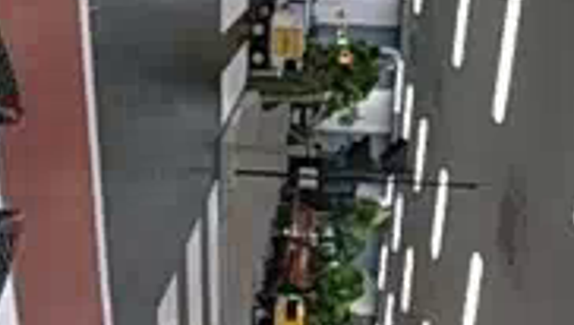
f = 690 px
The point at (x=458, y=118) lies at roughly 859 centimeters from the camera.
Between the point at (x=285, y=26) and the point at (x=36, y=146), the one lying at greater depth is the point at (x=285, y=26).
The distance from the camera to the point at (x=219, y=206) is 690 centimeters.
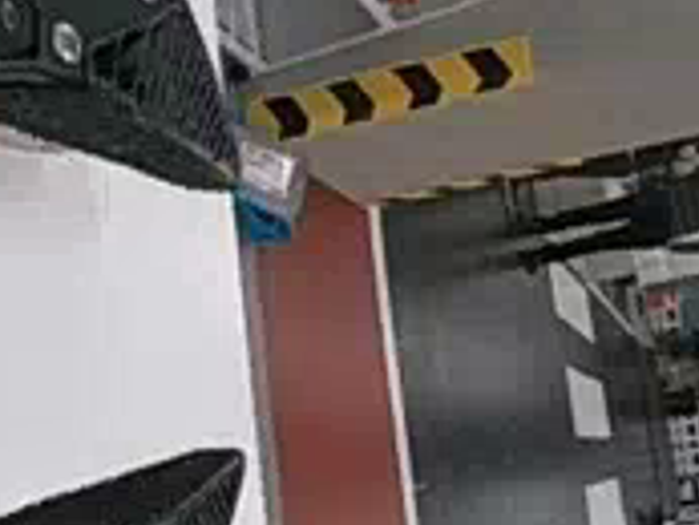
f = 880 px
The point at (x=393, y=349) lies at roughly 337 centimeters from the camera.
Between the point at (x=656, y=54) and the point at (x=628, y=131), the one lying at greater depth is the point at (x=628, y=131).
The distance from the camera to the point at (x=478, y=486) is 394 centimeters.
